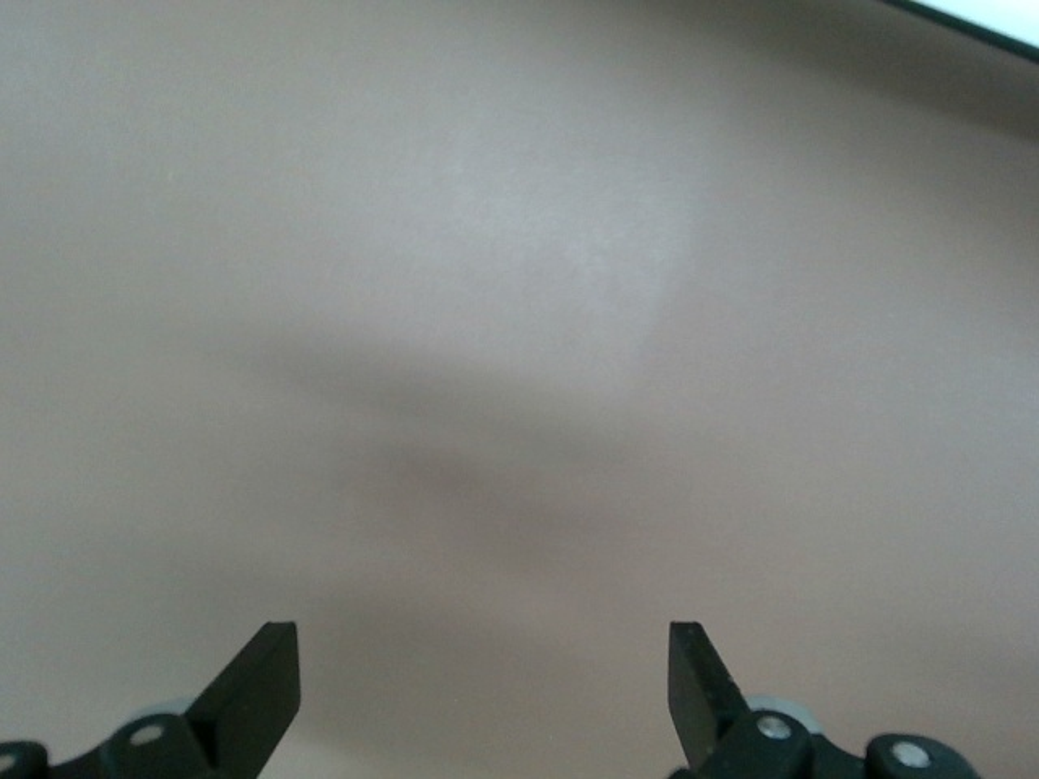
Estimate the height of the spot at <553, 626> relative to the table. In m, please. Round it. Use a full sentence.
Measured up from the table, the spot at <553, 626> is at 0.00 m.
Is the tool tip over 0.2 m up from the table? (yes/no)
yes
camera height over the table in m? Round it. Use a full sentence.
The camera is 0.50 m above the table.
